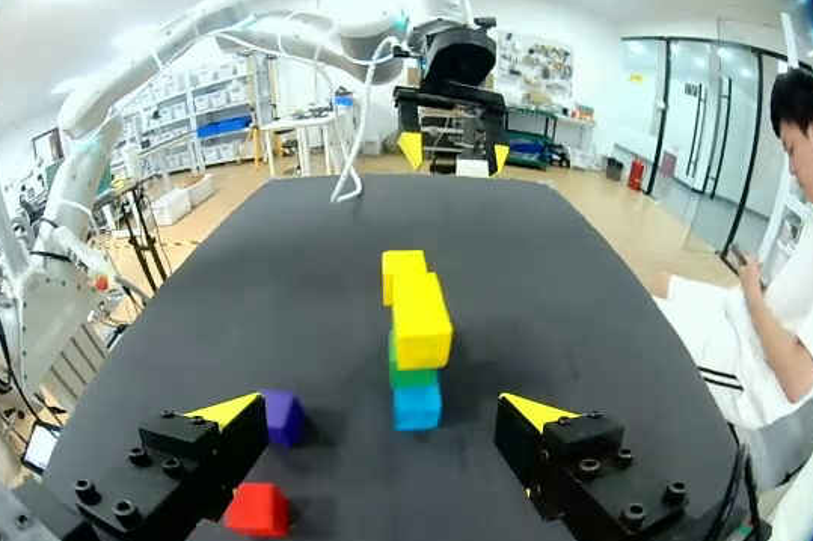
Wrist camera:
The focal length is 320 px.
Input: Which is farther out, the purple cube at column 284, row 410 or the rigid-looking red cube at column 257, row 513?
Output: The farther one is the purple cube.
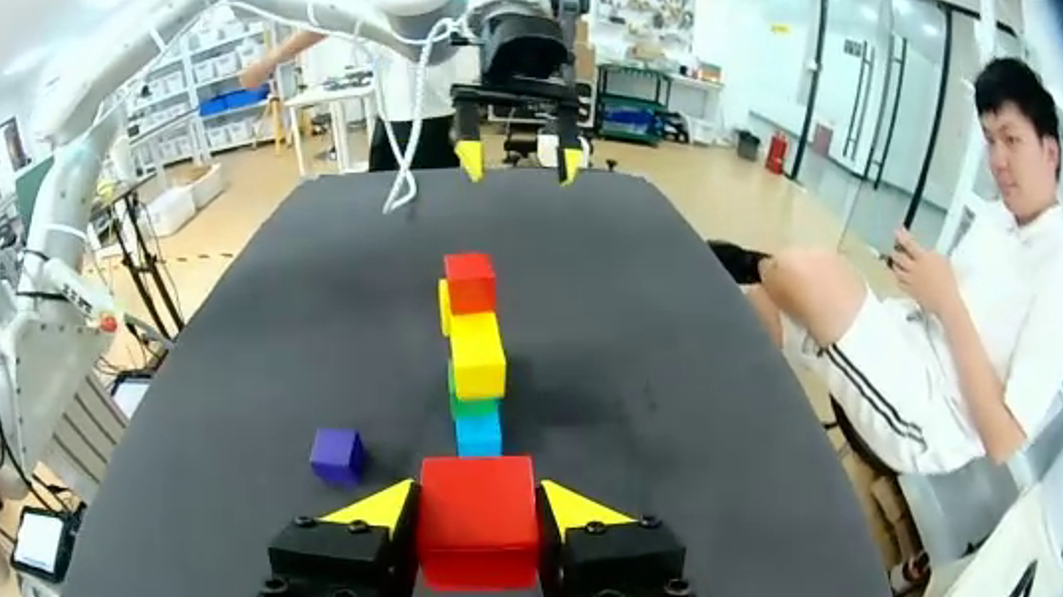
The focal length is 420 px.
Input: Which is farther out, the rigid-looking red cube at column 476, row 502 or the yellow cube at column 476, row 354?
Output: The farther one is the yellow cube.
